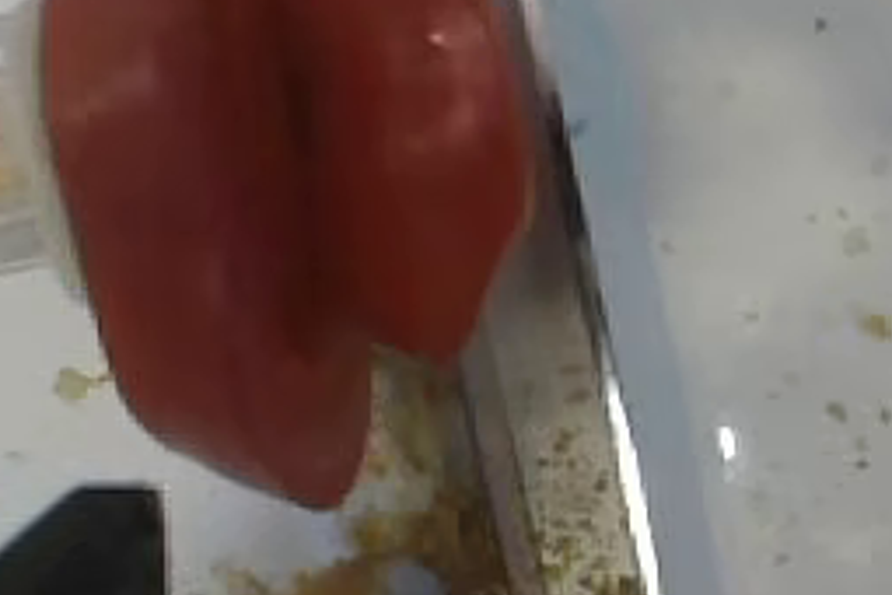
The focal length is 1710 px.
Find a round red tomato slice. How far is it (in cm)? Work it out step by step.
Position in the image: (236, 348)
Endpoints: (69, 219), (298, 153)
Apparent size = √((298 - 69)² + (219 - 153)²) = 238 px
Physical size ≈ 2.7 cm
Distance from the camera = focal length × physical size / apparent size = 1710 × 2.7 / 238 = 19.4 cm
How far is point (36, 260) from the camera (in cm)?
26.1
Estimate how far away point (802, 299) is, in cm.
25.6
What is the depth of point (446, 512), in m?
0.265
